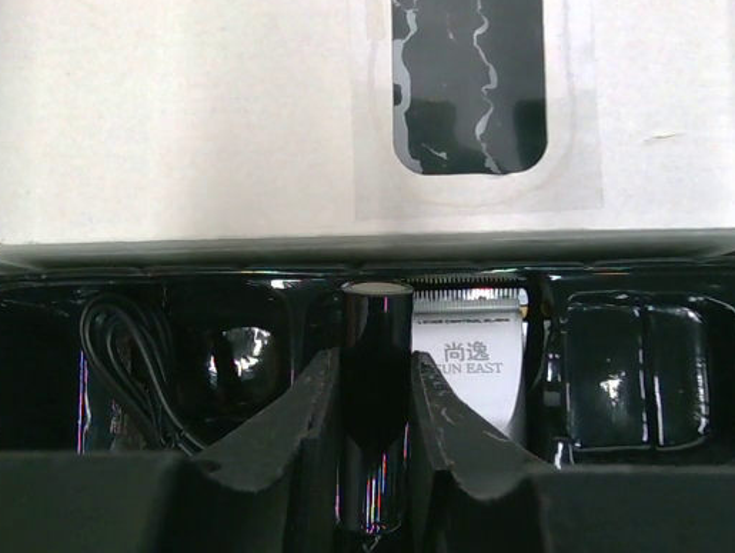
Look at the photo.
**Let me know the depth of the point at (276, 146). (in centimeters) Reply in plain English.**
The camera is separated from the point at (276, 146) by 16.7 centimeters.

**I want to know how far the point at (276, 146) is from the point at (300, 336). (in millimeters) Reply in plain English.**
A string stretched from the point at (276, 146) to the point at (300, 336) would measure 58 millimeters.

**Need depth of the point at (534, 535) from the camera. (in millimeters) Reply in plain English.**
The point at (534, 535) appears at a camera distance of 39 millimeters.

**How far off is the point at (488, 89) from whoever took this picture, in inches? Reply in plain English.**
Measured from the camera, the point at (488, 89) is 6.7 inches away.

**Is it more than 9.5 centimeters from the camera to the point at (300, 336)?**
Yes

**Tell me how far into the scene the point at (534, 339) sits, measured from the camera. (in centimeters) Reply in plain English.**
The point at (534, 339) lies at roughly 18.0 centimeters from the camera.

